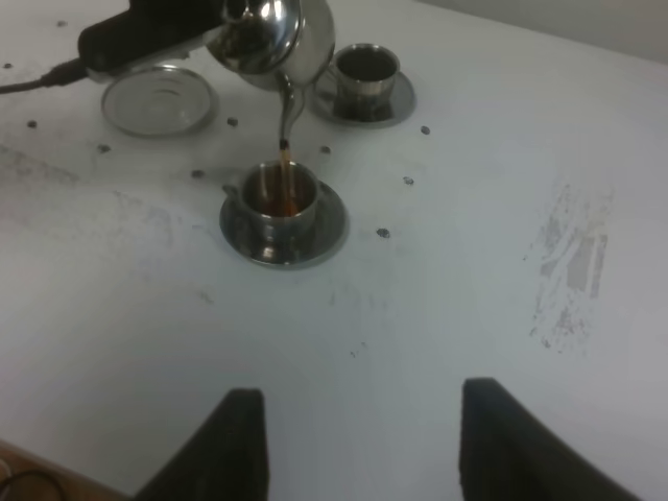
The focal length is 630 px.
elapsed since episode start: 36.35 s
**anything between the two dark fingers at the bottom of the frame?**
no, nothing

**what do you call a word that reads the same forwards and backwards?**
a palindrome

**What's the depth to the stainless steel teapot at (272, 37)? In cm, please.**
~36.1 centimetres

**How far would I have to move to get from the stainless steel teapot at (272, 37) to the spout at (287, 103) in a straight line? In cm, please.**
~5.3 centimetres

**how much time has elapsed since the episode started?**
36.35 s have elapsed since the episode started.

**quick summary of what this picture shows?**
A shiny metal pot is pouring brown liquid into a metal cup on a saucer, with another cup and saucer and a plain metal dish nearby on a scuffed white table.

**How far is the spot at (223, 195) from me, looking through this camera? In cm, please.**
~49.9 centimetres

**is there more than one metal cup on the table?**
Yes, there are two metal cups on the table.

